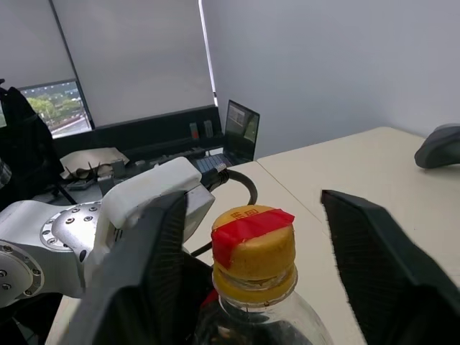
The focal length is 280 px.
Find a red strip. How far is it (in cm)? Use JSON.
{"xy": [240, 230], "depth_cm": 8.0}
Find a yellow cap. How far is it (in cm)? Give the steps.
Position in the image: (264, 258)
Edge pixels: (216, 287), (295, 254)
Apparent size = √((295 − 216)² + (287 − 254)²) = 86 px
True size ≈ 2.6 cm
Distance = focal length × true size / apparent size = 280 × 2.6 / 86 = 8.5 cm
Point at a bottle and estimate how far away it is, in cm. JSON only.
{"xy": [254, 307], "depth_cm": 8.6}
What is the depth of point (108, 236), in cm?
11.7
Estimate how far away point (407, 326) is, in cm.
6.3
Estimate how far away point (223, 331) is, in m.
0.097
